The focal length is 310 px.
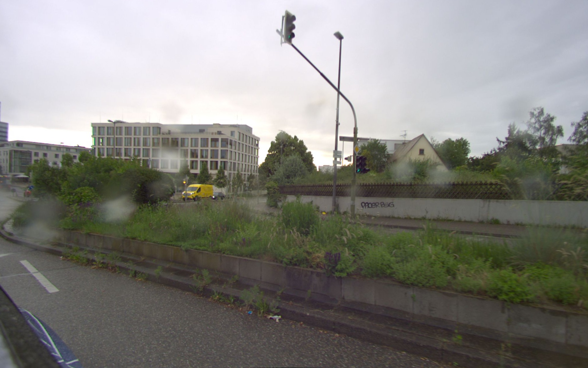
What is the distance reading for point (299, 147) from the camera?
4981cm

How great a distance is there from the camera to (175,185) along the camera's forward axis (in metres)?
10.7

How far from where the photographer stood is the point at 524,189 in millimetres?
11711

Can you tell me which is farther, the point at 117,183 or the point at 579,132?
the point at 579,132

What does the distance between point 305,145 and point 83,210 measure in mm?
43238

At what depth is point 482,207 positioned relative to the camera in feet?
41.3

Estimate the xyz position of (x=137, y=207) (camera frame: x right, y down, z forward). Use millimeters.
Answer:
(-4390, 691, 8800)

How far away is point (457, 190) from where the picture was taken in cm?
1373

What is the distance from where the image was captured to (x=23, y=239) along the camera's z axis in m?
8.61

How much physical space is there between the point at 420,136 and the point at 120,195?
47.2 m

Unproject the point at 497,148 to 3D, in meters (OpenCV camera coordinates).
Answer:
(38.94, -6.30, 57.25)

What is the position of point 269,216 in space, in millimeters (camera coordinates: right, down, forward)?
(-495, 790, 7377)

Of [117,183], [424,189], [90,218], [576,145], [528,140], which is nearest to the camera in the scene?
[90,218]

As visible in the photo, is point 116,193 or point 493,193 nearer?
point 116,193

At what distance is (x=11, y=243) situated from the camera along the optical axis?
8524 millimetres

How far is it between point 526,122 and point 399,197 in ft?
194

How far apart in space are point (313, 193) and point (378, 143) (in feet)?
177

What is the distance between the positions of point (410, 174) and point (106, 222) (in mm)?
15362

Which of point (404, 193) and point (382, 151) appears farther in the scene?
point (382, 151)

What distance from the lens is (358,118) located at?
15.1 m

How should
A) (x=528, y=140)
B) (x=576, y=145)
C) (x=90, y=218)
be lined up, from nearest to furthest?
(x=90, y=218)
(x=528, y=140)
(x=576, y=145)

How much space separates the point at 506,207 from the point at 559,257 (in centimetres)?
228

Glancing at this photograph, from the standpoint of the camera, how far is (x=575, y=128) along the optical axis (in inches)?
2266
